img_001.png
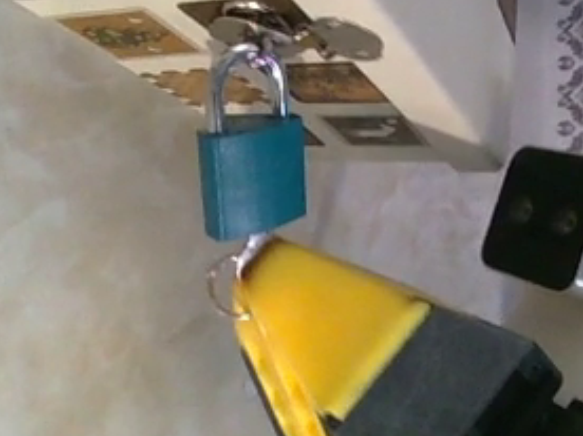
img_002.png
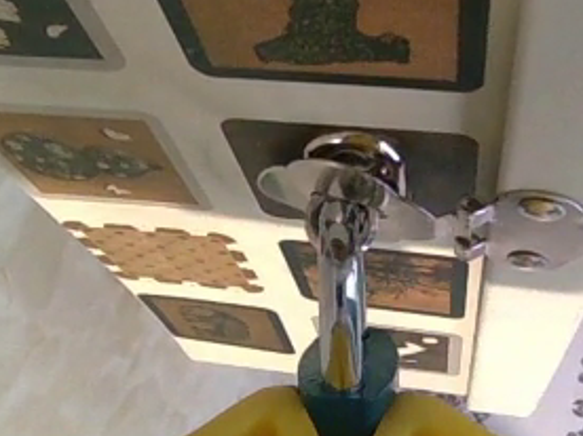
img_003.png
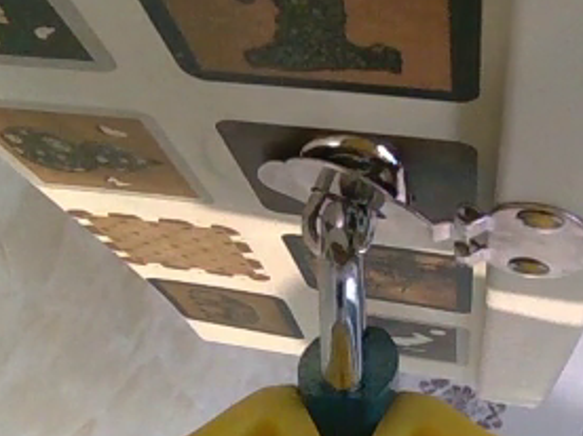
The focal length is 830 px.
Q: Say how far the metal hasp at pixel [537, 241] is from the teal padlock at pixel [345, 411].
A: 0.031 m.
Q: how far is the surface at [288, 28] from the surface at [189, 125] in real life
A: 0.026 m.
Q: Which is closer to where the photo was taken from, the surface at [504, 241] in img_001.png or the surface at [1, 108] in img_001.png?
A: The surface at [1, 108] in img_001.png.
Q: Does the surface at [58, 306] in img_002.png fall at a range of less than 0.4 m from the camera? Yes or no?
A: Yes.
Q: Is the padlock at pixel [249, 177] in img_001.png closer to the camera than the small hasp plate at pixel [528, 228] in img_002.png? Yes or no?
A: No.
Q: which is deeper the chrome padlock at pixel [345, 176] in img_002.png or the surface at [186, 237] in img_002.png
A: The surface at [186, 237] in img_002.png.
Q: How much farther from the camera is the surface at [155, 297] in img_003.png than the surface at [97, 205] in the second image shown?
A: 0.110 m.
